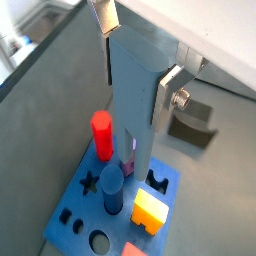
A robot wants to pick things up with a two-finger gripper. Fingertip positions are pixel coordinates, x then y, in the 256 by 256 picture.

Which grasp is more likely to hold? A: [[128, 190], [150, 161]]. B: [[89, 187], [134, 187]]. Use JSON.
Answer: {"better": "B", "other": "finger_hits_object"}

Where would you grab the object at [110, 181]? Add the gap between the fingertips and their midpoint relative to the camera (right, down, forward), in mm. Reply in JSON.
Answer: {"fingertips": [[95, 191], [128, 184]], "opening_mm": 62, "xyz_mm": [-23, 82, 291]}

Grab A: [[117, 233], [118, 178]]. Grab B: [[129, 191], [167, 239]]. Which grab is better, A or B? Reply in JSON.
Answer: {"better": "B", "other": "misses"}

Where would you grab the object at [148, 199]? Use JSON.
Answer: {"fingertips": [[147, 184], [149, 241]]}

